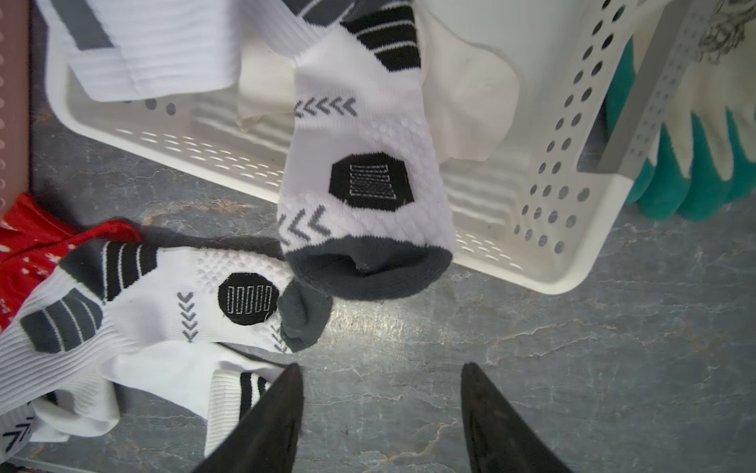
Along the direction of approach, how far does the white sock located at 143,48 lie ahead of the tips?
9.2cm.
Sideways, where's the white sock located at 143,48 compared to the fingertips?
Left 12.0cm.
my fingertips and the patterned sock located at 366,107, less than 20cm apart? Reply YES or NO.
YES.
